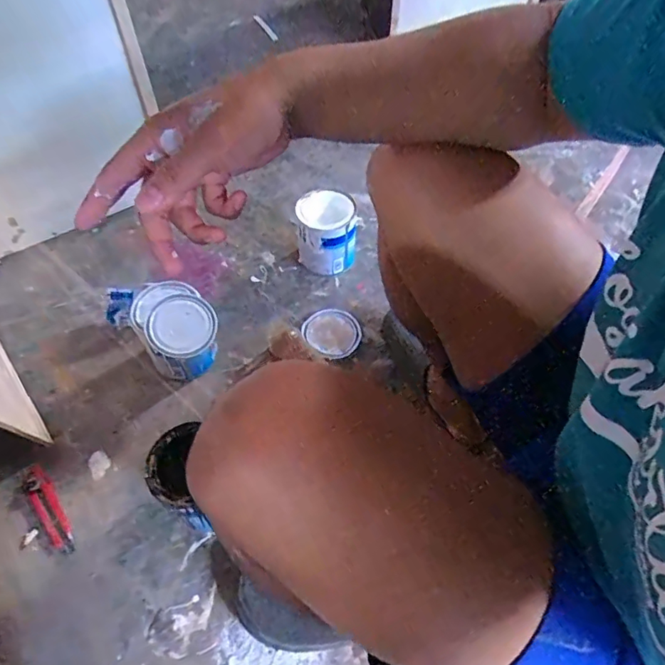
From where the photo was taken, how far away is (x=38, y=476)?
0.738m

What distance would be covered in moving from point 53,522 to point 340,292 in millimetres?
586

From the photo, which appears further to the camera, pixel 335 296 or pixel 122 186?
pixel 335 296

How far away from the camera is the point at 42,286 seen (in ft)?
3.137

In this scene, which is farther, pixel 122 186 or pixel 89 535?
pixel 89 535

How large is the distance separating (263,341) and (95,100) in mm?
491

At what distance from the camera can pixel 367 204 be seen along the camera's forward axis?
3.499 ft

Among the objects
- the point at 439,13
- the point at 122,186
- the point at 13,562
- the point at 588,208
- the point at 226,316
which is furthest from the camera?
the point at 439,13

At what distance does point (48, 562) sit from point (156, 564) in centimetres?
15.1

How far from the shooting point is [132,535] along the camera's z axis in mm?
712

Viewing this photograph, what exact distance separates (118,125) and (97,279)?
12.04 inches

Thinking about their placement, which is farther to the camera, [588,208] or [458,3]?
[458,3]

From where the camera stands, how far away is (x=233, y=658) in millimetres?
616

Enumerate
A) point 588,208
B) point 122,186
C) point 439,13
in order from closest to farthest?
point 122,186, point 588,208, point 439,13

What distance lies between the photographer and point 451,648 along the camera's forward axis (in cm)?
31.9

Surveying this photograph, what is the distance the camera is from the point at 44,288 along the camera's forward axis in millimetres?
957

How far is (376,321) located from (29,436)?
58.0 centimetres

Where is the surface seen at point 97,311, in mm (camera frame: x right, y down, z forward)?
(-405, -36, 865)

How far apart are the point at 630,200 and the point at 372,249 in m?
0.581

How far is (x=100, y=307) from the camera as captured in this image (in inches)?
33.99

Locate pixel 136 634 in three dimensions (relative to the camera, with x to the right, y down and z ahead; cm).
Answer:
(-25.0, 38.5, 63.8)

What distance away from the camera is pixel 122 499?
74.6cm

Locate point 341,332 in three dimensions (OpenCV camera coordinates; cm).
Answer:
(1.6, -0.1, 88.8)
